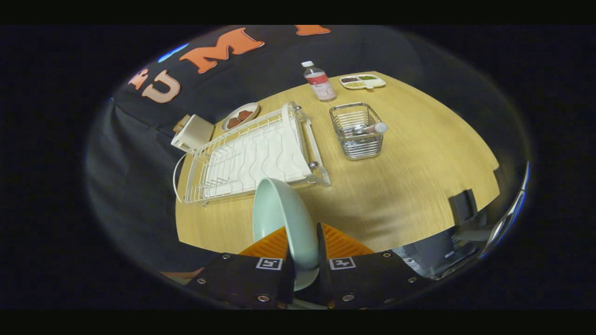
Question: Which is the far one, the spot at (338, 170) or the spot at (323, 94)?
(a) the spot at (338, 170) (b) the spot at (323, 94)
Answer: (b)

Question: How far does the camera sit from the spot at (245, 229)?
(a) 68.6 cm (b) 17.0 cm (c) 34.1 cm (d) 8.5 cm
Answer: (c)

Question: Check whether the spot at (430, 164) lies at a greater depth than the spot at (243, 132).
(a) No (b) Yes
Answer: (a)

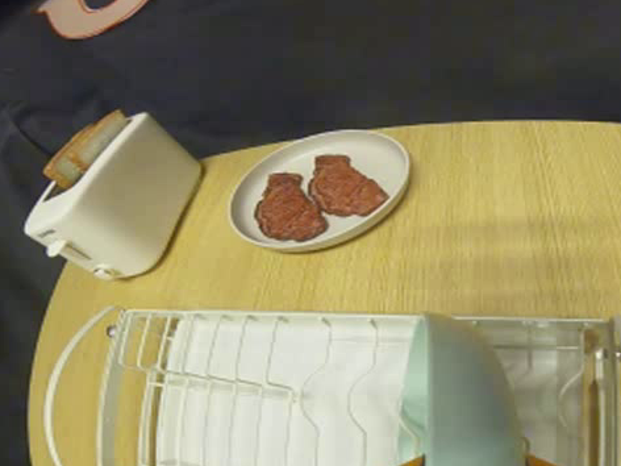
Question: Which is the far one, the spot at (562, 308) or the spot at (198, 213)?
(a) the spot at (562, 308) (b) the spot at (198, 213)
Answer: (b)

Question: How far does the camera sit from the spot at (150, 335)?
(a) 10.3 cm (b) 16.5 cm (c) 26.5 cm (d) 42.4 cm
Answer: (d)

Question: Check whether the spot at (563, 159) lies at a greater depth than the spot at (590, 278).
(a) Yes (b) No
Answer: (a)

